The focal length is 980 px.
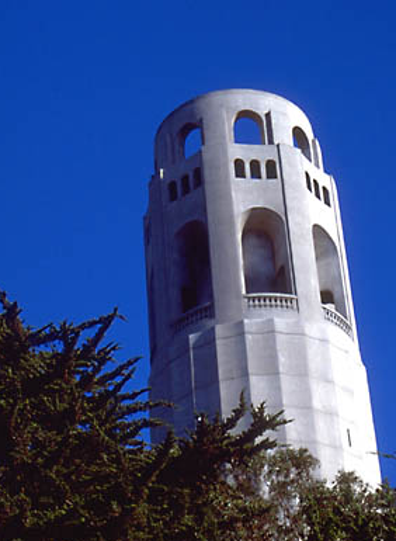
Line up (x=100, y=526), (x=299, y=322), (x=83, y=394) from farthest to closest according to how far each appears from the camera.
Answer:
(x=299, y=322) > (x=83, y=394) > (x=100, y=526)

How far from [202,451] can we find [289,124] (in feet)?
100

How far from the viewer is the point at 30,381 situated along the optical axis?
1940cm

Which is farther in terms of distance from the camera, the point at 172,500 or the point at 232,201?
the point at 232,201

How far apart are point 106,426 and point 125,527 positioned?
10.2 feet

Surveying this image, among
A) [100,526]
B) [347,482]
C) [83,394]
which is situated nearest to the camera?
[100,526]

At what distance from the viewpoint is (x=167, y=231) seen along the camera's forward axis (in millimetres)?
43405

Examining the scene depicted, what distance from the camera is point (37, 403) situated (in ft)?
62.4

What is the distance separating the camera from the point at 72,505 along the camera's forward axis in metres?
16.3

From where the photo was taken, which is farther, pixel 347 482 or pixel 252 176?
pixel 252 176

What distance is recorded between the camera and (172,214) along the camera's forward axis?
43655 millimetres

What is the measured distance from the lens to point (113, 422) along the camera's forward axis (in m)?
20.1

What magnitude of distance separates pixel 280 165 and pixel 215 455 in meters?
26.9

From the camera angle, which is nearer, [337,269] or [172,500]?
[172,500]

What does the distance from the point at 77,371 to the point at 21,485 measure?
4.03 metres

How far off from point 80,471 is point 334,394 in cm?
2231

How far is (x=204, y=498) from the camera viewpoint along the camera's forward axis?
18.0m

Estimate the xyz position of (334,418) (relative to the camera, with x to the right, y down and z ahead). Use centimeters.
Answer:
(527, 567, 3753)

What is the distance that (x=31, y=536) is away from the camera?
52.3ft

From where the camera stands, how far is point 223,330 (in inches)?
1524

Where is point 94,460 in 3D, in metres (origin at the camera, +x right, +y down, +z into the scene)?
(-1.87, 3.43, 17.76)

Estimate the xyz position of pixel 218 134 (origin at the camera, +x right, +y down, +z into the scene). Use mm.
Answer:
(916, -6074, 44318)

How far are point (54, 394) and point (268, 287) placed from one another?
2398cm
